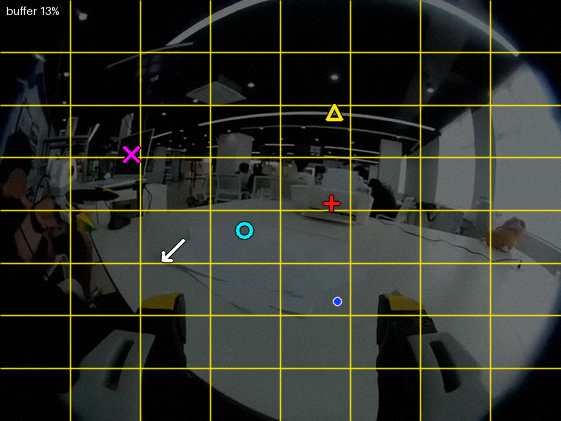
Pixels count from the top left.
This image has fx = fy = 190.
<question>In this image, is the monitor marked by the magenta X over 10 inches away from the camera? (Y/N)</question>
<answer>Y.</answer>
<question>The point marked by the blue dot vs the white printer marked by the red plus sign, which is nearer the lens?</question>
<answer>The point marked by the blue dot.</answer>
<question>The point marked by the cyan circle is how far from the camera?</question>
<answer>About 23.7 inches.</answer>
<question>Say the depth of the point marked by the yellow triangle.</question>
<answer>About 143.4 inches.</answer>
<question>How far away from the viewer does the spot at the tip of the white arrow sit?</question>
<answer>About 12.9 inches.</answer>
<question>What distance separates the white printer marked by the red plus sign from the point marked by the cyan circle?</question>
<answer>About 19.6 inches.</answer>
